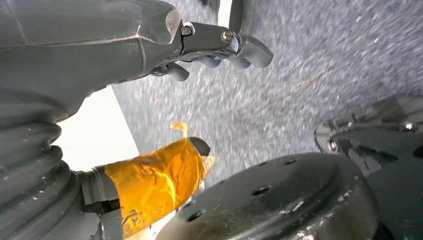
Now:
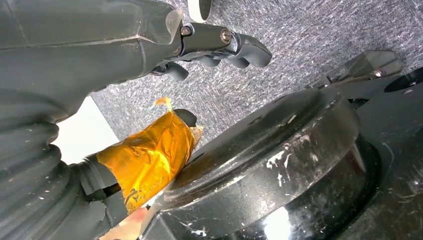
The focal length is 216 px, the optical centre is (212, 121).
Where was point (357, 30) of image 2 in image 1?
[391, 70]
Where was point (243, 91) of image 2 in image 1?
[262, 114]
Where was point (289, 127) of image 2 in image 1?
[294, 215]
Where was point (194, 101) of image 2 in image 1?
[212, 116]
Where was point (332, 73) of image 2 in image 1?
[358, 111]
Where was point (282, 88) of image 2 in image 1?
[303, 118]
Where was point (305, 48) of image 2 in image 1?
[331, 81]
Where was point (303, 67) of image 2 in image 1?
[327, 99]
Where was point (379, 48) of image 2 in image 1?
[413, 92]
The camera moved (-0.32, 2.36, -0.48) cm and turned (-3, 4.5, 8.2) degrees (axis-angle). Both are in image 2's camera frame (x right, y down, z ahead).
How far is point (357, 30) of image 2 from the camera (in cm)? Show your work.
Same point in image 1: (391, 70)
Lens distortion: small
Without the rotation = (391, 70) rotated by (3, -4.5, -8.2) degrees = (357, 38)
Parallax in y = 38 − 30 = 8 px, too small to triangulate
Estimated depth ≈ 51.7 cm
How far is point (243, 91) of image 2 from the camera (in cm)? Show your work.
Same point in image 1: (262, 114)
Lens distortion: small
Without the rotation = (262, 114) rotated by (3, -4.5, -8.2) degrees = (242, 97)
Parallax in y = 97 − 91 = 6 px, too small to triangulate
Estimated depth ≈ 74.3 cm
